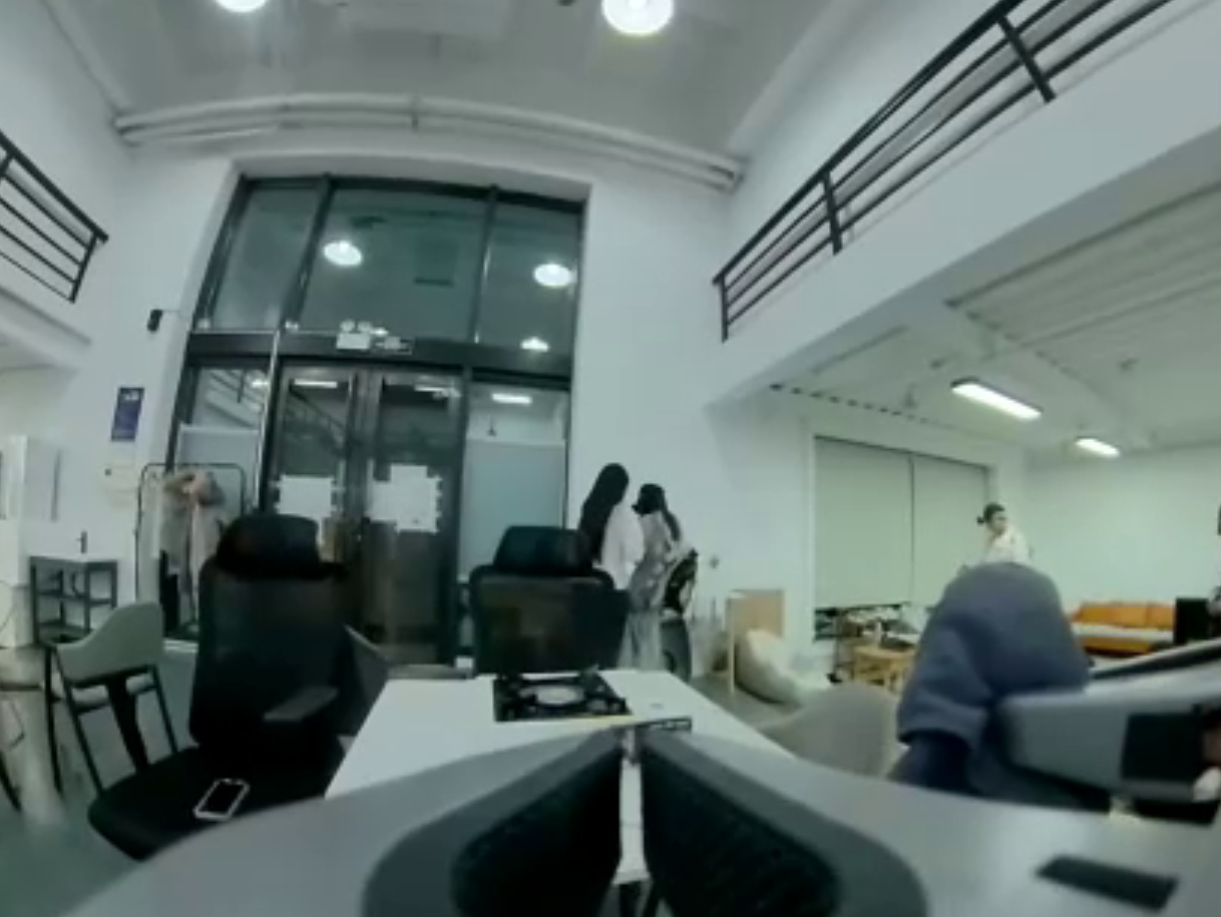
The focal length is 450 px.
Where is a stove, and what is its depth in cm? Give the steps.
Pixel: (560, 696)
Edge pixels: (493, 699), (614, 693)
Apparent span = √((614 − 493)² + (699 − 693)²) = 121 px
Real span ≈ 20.4 cm
Distance = focal length × real span ÷ apparent span = 450 × 20.4 ÷ 121 = 75.9 cm
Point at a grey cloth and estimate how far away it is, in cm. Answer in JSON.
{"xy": [993, 641], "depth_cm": 13.9}
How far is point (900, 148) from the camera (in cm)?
203.6
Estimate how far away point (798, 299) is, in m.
2.740
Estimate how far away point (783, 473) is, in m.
4.211
